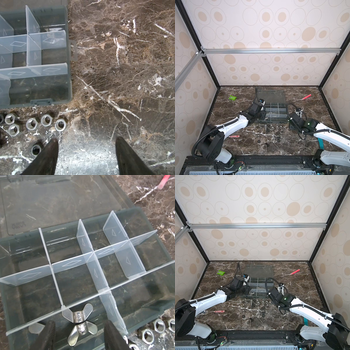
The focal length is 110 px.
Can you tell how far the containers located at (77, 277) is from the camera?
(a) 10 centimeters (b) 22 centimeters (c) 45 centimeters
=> b
